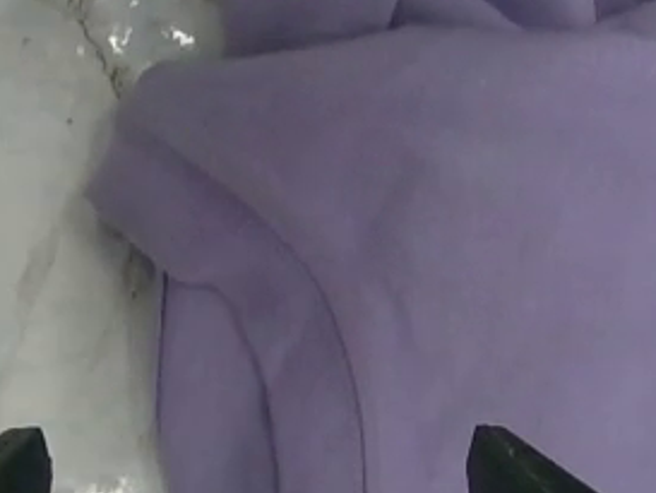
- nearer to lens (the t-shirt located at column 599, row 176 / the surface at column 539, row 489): the surface at column 539, row 489
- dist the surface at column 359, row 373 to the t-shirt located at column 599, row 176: 66 millimeters
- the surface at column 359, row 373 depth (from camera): 207 millimeters
